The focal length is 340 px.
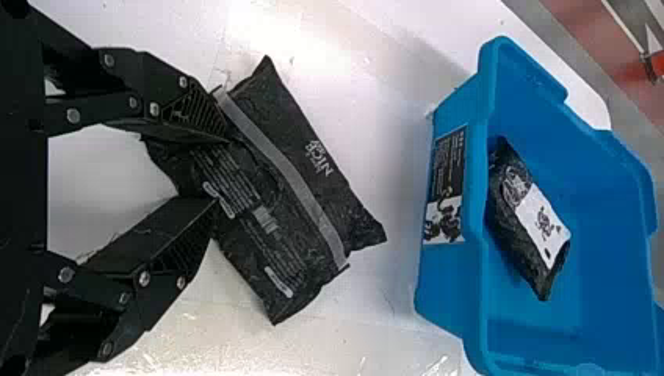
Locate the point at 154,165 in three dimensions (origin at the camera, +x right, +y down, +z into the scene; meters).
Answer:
(-0.098, -0.012, 0.185)

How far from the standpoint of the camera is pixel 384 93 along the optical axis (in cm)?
29.1

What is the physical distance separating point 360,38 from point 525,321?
32.0 cm

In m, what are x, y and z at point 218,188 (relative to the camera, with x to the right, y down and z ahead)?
(-0.065, 0.001, 0.193)

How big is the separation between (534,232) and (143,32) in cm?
35.0

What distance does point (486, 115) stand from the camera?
10.01 inches

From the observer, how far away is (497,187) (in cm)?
31.4

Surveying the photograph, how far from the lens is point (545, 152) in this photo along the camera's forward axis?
38.5cm

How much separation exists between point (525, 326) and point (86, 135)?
15.61 inches

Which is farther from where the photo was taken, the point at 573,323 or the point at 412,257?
the point at 573,323

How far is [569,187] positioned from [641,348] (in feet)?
0.61

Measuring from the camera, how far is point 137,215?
178 mm

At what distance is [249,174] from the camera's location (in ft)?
0.65

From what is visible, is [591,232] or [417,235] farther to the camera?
[591,232]

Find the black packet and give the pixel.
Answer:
(303, 242)

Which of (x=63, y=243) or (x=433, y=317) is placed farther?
(x=433, y=317)

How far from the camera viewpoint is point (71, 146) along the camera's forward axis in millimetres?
165

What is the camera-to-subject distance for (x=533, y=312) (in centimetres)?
35.0
